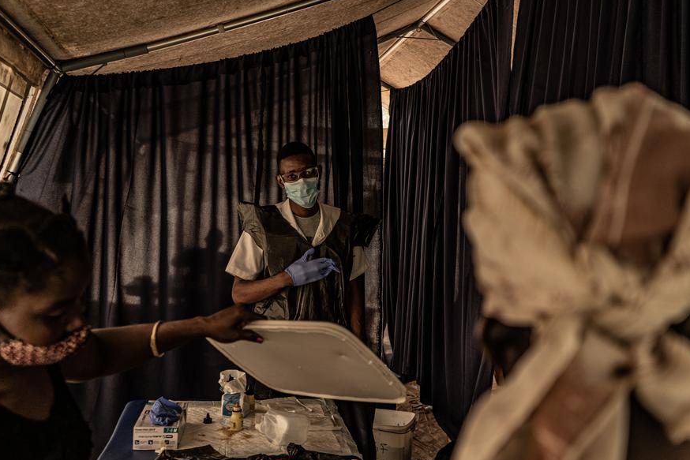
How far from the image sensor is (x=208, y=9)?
8.78ft

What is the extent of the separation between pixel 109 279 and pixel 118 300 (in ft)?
0.54

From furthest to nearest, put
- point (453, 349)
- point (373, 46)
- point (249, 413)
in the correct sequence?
1. point (453, 349)
2. point (373, 46)
3. point (249, 413)

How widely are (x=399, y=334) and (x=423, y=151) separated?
211cm

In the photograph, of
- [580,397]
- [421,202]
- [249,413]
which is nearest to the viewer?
[580,397]

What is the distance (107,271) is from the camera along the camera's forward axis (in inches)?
156

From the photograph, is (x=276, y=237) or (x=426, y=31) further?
(x=426, y=31)

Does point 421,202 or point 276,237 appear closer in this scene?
point 276,237

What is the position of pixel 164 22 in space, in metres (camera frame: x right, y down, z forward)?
(-0.89, -1.03, 2.71)

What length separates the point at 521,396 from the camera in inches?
16.2

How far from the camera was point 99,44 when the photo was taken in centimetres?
290

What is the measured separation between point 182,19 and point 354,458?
221 centimetres

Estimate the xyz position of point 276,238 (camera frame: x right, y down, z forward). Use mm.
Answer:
(-373, 48, 2969)

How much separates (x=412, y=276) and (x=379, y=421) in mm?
2183

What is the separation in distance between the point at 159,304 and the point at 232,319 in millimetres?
2807

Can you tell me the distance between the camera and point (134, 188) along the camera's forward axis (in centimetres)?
399

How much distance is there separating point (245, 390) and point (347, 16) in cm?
243

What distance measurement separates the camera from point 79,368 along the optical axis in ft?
4.67

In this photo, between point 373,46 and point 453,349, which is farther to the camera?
point 453,349

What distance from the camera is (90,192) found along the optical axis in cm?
394

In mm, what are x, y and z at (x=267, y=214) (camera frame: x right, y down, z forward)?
(-434, -88, 3041)

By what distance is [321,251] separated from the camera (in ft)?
9.89

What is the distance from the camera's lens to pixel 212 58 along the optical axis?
3969 mm
